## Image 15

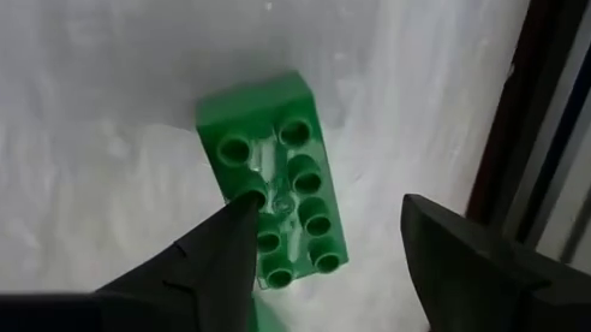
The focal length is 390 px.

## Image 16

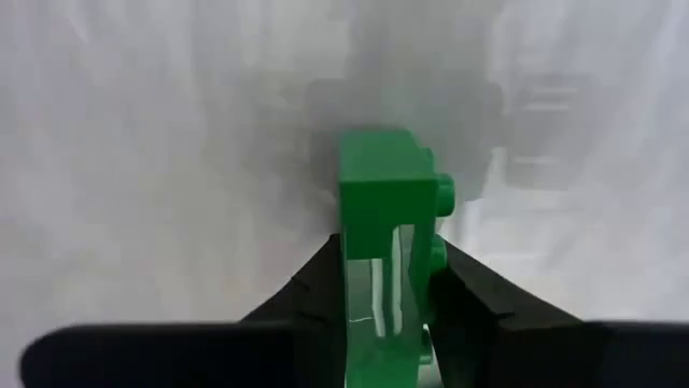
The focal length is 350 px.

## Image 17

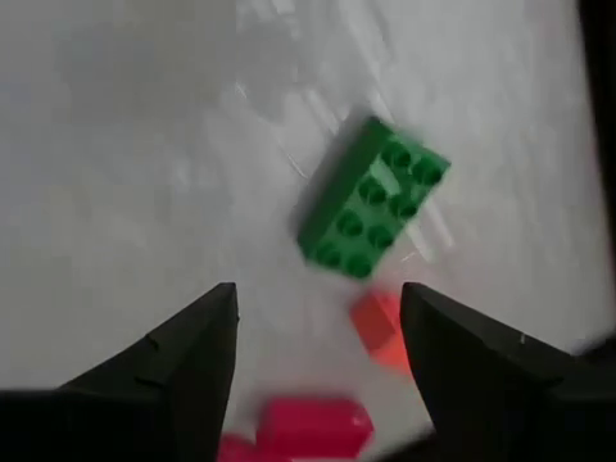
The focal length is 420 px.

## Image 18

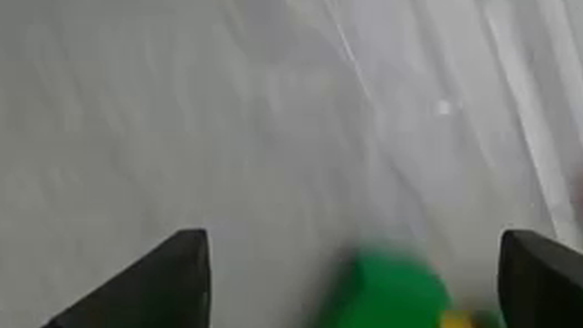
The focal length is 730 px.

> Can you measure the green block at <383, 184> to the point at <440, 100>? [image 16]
It comes to 0.038 m.
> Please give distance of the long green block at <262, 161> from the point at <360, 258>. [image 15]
Best guess: 0.072 m.
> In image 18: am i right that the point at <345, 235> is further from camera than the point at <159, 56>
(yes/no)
Yes.
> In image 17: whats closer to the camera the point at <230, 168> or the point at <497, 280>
Should be the point at <230, 168>.
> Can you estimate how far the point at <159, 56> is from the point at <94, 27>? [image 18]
I'd say 0.018 m.
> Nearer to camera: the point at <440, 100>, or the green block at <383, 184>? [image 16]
Closer: the green block at <383, 184>
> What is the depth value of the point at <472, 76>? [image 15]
Estimated at 0.126 m.
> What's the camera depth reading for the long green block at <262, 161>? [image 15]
Roughly 0.106 m from the viewpoint.
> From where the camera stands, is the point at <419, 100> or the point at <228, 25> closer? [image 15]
the point at <228, 25>
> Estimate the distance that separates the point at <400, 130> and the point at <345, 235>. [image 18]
roughly 0.037 m
